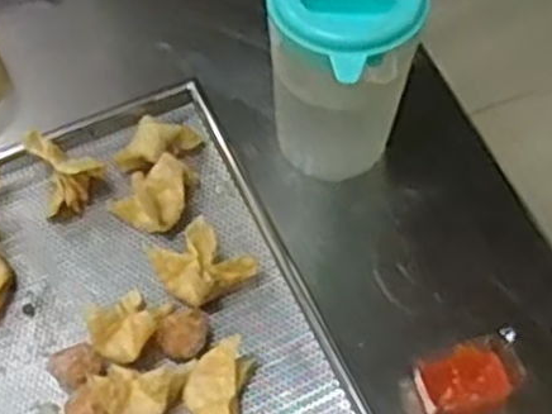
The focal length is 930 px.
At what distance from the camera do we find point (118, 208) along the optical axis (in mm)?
790

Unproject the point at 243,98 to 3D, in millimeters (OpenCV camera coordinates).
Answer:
(-30, -102, 876)

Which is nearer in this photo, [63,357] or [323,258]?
[63,357]

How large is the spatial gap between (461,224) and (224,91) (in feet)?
0.839

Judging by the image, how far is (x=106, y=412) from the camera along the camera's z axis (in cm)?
66.5

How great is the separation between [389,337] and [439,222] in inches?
4.46

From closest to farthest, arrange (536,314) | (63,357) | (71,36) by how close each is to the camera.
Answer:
(63,357) → (536,314) → (71,36)

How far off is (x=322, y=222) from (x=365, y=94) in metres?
0.130

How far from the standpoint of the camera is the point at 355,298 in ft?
2.544

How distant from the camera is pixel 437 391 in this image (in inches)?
27.73

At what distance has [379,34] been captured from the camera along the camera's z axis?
0.663 m

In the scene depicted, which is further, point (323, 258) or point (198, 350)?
point (323, 258)

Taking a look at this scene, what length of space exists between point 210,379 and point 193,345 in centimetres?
3.3

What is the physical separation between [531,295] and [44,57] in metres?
0.514

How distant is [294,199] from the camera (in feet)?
2.710

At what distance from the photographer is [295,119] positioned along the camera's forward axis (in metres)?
0.801

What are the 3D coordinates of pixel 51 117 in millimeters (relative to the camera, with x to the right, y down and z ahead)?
(-219, -87, 903)

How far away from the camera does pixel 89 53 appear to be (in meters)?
0.921

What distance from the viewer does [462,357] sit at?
71.4cm

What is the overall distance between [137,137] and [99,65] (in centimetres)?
17.1

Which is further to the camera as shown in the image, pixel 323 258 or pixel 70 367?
pixel 323 258

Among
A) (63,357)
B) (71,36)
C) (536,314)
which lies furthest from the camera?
(71,36)

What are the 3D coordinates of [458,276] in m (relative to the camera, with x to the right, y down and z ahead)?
(0.153, 0.058, 0.780)
